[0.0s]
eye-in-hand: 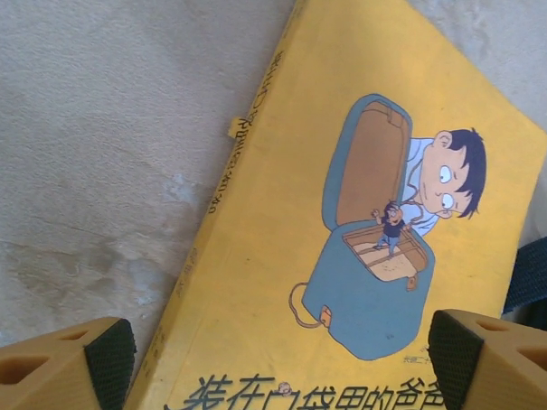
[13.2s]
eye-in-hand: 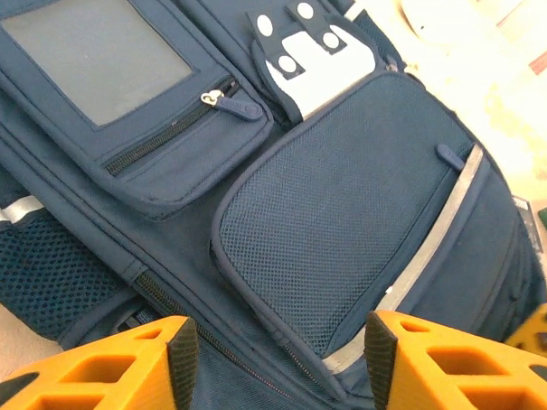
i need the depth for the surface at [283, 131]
About 254 mm.

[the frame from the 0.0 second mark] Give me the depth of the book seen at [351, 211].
It's roughly 130 mm from the lens.

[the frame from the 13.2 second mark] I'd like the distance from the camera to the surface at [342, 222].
Close to 222 mm.

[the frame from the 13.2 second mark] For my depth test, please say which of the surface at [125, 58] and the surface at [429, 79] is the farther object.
The surface at [429, 79] is the farther one.

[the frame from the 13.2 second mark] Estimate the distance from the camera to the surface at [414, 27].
Roughly 509 mm.

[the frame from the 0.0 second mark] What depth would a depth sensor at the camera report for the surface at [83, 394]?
It's about 72 mm away.

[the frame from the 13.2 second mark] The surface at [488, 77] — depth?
It's 542 mm away.

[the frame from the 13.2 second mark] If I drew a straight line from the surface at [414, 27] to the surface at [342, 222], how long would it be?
It comes to 426 mm.

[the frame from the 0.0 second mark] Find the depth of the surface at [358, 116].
Roughly 127 mm.

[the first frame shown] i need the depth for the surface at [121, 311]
Close to 112 mm.

